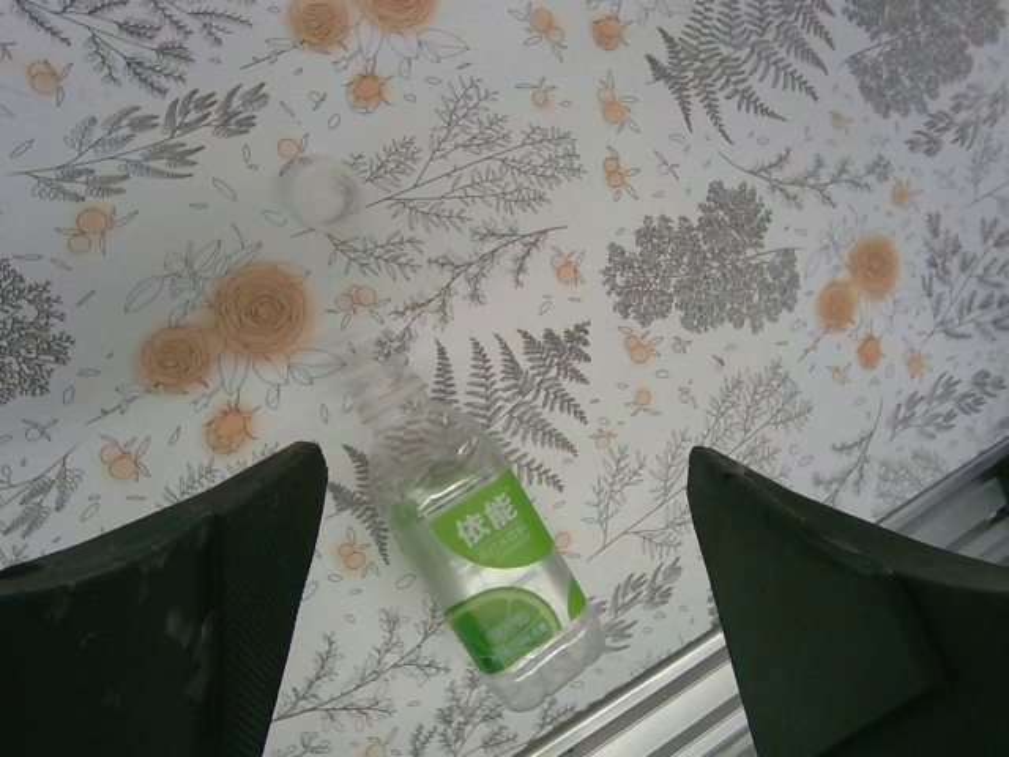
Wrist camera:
**Estimate the physical length of the green bottle at <489, 578> from the picture. Report lengths in centimetres.**
17.1 cm

**Please report the distance between the lens and the green bottle at <489, 578>. Report lengths in centimetres.**
25.3 cm

**Depth reading at the loose cap at <320, 191>, in centimetres?**
29.2 cm

**Does the green bottle at <489, 578> measure less than 3 cm from side to side? Write 1 for yes and 0 for no.**
0

